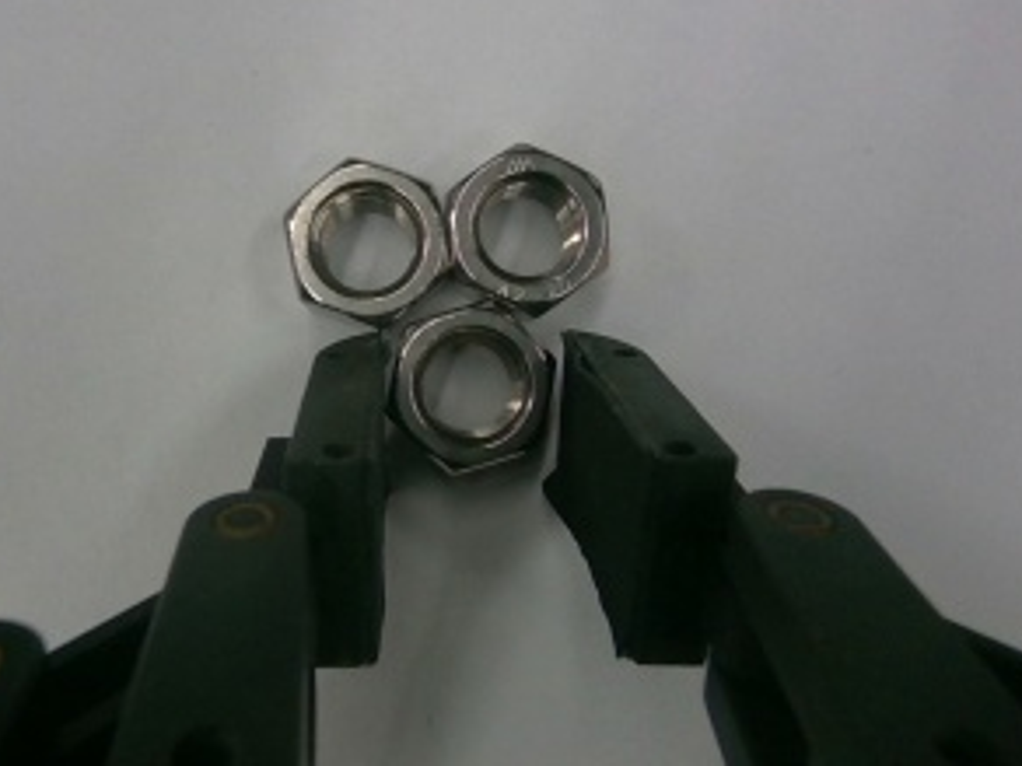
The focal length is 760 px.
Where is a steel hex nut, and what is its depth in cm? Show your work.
Position in the image: (467, 449)
Edge pixels: (412, 326), (531, 445)
Size in pixels = √((531 − 412)² + (445 − 326)²) = 168 px
Real size ≈ 2.1 cm
Depth = focal length × real size ÷ size in pixels = 760 × 2.1 ÷ 168 = 9.5 cm
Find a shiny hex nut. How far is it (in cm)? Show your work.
Position in the image: (365, 190)
Edge pixels: (288, 243), (446, 243)
Size in pixels = 446 − 288 = 158 px
Real size ≈ 2.1 cm
Depth = focal length × real size ÷ size in pixels = 760 × 2.1 ÷ 158 = 10.1 cm
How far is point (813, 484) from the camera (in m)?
0.113
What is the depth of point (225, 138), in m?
0.114
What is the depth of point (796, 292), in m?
0.114
